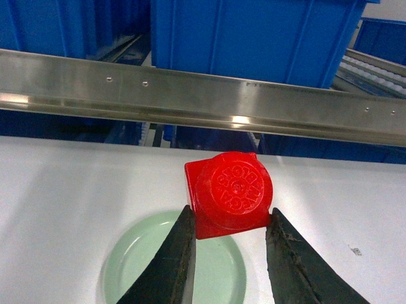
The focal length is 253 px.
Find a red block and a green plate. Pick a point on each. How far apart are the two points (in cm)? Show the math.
Red block: at (229, 195), depth ≈ 9.3 cm
Green plate: at (214, 270), depth ≈ 35.1 cm
Offset in the image plane ≈ 14.6 cm
Depth offset = 35.1 - 9.3 = 25.8 cm
Straight-line distance = sqrt(offset in the image plane^2 + depth offset^2) = sqrt(14.6^2 + 25.8^2) = 29.6 cm
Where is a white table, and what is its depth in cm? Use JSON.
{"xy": [63, 190], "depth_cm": 42.2}
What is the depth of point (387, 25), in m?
1.165
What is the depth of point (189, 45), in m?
0.400
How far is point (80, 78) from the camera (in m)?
0.403
